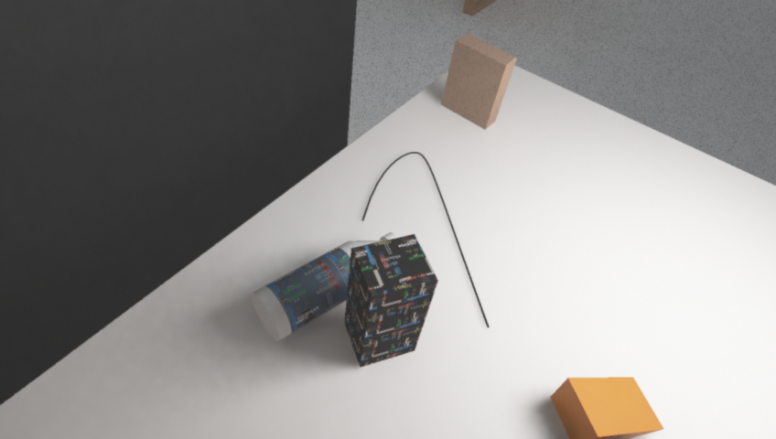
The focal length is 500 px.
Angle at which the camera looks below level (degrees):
49
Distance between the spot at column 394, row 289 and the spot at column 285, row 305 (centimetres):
14.1
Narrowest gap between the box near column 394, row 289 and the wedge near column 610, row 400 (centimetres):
15.8
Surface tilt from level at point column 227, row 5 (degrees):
90
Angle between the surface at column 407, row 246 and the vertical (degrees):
90
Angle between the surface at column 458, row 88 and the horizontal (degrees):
90
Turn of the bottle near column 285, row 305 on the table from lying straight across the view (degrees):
39
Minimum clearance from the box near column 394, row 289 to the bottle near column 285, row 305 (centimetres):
1.3
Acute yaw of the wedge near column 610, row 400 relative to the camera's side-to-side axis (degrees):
15
